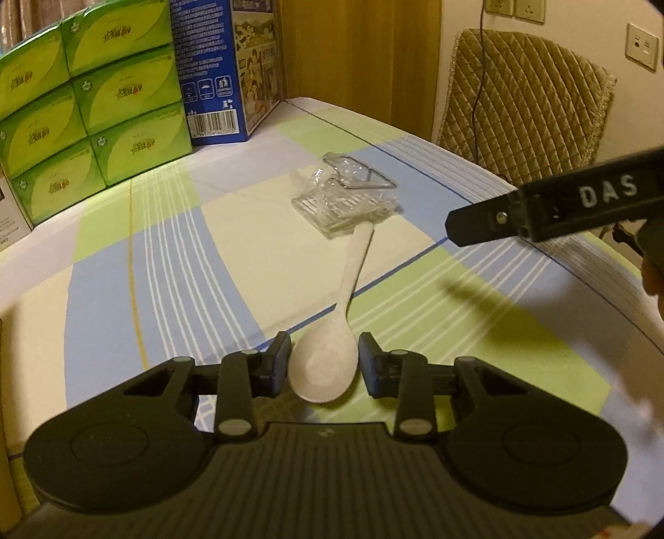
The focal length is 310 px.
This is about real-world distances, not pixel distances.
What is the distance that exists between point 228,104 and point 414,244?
297 millimetres

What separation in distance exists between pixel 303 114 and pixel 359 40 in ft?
0.892

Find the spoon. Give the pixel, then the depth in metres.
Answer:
(326, 365), 0.143 metres

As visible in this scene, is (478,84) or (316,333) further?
(478,84)

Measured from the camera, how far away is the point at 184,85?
1.072ft

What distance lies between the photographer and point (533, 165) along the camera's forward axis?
568 mm

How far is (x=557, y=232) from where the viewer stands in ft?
0.293

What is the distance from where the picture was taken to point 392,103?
705mm

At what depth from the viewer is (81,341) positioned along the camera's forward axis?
0.535 feet

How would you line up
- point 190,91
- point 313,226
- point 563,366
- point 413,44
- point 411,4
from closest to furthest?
point 563,366 < point 313,226 < point 190,91 < point 411,4 < point 413,44

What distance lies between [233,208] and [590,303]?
0.312 metres

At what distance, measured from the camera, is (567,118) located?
0.452 metres

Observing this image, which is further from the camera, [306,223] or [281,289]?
[306,223]

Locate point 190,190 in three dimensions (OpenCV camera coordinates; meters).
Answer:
(-0.142, -0.076, 0.298)

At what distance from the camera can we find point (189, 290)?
199 mm

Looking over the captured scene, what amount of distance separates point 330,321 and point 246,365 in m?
0.076

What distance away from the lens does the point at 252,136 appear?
40.0cm

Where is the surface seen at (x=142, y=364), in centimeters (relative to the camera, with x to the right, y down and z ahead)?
(-11.0, 6.1, 15.6)
